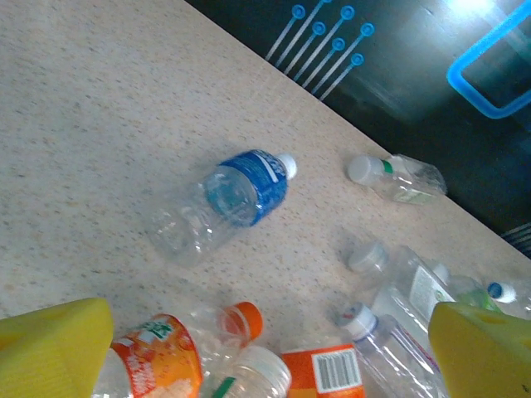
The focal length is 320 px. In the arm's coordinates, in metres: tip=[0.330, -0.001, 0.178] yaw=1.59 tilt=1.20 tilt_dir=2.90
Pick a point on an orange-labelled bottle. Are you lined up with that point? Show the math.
Orange-labelled bottle: pixel (158, 357)
Spot straight below the gripper: (155, 370)
Offset right in the image ≈ 0.001 m
Offset up in the image ≈ 0.006 m
Image right, in the arm's axes = (cos(yaw), sin(yaw)) = (cos(1.59), sin(1.59)) = (-0.019, 1.000)
Image up, in the arm's axes = (-sin(yaw), cos(yaw)) = (-1.000, -0.019)
Move = offset right × image right + offset up × image up = 0.001 × (-0.019, 1.000) + 0.006 × (-1.000, -0.019) = (-0.006, 0.001) m
New position = tip + move = (0.330, -0.001) + (-0.006, 0.001) = (0.324, 0.000) m
Length of the move = √((-0.006)² + 0.001²) = 0.006 m
Lined up (within 0.02 m)? 0.006 < 0.02, so yes
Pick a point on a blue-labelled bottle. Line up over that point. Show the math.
Blue-labelled bottle: pixel (245, 186)
Spot straight below the gripper: (155, 370)
Offset right in the image ≈ 0.042 m
Offset up in the image ≈ 0.135 m
Image right, in the arm's axes = (cos(yaw), sin(yaw)) = (cos(1.59), sin(1.59)) = (-0.019, 1.000)
Image up, in the arm's axes = (-sin(yaw), cos(yaw)) = (-1.000, -0.019)
Move = offset right × image right + offset up × image up = 0.042 × (-0.019, 1.000) + 0.135 × (-1.000, -0.019) = (-0.136, 0.039) m
New position = tip + move = (0.330, -0.001) + (-0.136, 0.039) = (0.194, 0.038) m
Length of the move = √((-0.136)² + 0.039²) = 0.141 m
Lined up already (within 0.02 m)? 0.141 ≥ 0.02, so no
